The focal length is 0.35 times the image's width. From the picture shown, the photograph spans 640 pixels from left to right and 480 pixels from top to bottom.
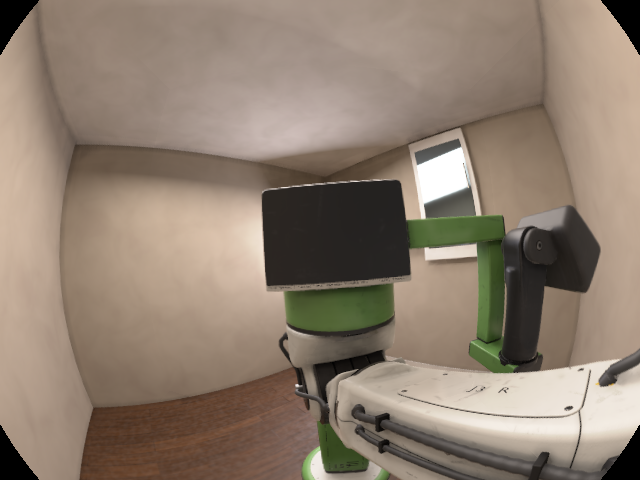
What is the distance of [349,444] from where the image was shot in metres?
0.130

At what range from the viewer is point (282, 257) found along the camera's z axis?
206 mm

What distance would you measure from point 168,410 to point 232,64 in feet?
9.591

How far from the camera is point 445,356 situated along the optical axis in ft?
6.293

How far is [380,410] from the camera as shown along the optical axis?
0.112 m

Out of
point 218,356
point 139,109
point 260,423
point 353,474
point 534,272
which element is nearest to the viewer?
point 534,272

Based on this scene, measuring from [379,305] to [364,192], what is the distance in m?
0.116

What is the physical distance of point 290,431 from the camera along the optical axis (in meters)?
1.330

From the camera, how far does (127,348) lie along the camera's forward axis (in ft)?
4.488

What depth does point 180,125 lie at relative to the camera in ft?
4.996

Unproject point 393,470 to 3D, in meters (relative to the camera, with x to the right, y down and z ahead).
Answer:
(0.047, 0.149, 0.082)

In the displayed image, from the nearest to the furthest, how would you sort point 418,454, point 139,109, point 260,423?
1. point 418,454
2. point 139,109
3. point 260,423

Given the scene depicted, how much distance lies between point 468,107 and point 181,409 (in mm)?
3938

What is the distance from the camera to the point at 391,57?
1045 millimetres

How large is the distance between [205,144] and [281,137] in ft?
2.643

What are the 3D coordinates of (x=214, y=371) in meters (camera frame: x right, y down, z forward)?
(-1.139, 1.419, 1.924)

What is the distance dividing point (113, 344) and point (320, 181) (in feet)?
10.991

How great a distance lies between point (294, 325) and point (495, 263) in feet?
0.814

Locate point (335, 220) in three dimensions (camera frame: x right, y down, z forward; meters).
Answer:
(0.014, -0.018, 0.206)

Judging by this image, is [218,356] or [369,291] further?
[218,356]

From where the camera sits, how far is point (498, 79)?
39.48 inches

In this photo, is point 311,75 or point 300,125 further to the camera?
point 300,125

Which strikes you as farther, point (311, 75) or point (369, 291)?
point (311, 75)
